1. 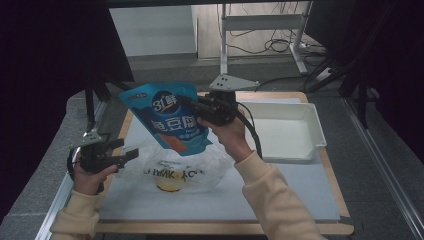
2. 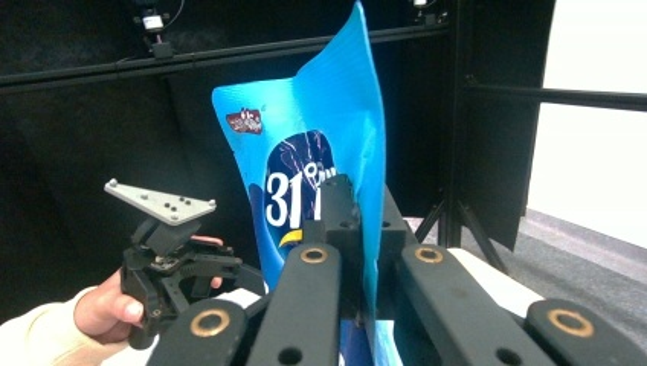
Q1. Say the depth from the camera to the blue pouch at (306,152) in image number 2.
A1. Somewhere near 0.5 feet.

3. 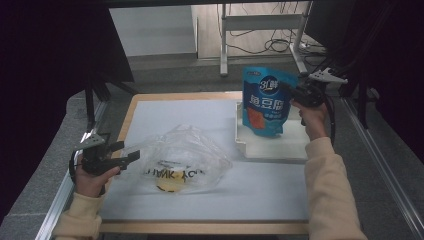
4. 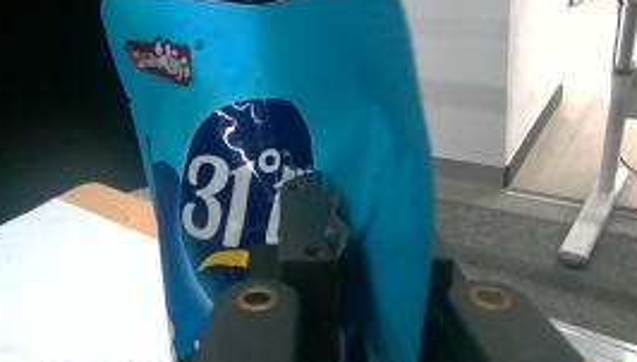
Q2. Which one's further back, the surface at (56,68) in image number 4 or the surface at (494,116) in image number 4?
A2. That's the surface at (494,116) in image number 4.

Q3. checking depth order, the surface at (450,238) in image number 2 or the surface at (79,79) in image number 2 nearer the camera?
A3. the surface at (79,79) in image number 2

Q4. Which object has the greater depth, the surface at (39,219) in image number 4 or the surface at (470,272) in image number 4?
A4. The surface at (470,272) in image number 4 is deeper.

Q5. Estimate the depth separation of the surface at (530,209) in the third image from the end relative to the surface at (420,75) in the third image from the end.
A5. About 1.5 feet further away.

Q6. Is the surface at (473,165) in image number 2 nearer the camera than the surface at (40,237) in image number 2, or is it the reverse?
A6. The surface at (40,237) in image number 2 is in front.

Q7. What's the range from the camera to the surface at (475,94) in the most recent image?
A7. The camera is 5.3 feet from the surface at (475,94) in the most recent image.

